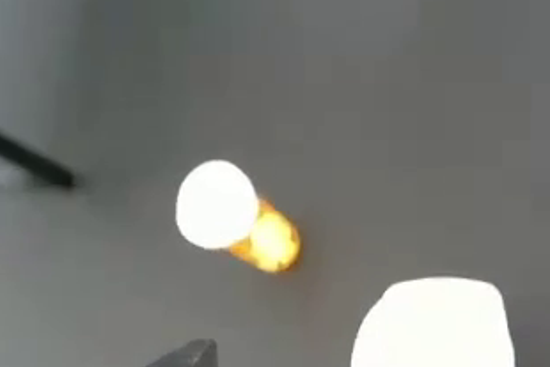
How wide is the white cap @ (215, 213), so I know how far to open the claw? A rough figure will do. 1 in
